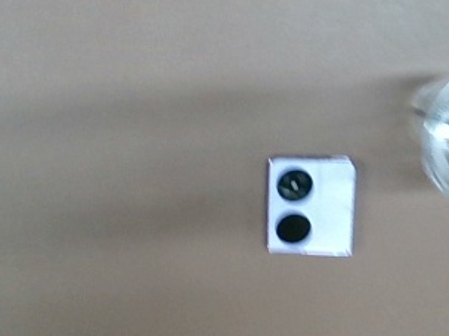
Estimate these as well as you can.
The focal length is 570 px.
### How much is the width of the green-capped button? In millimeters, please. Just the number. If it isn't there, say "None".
None

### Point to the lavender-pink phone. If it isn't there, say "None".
(310,204)

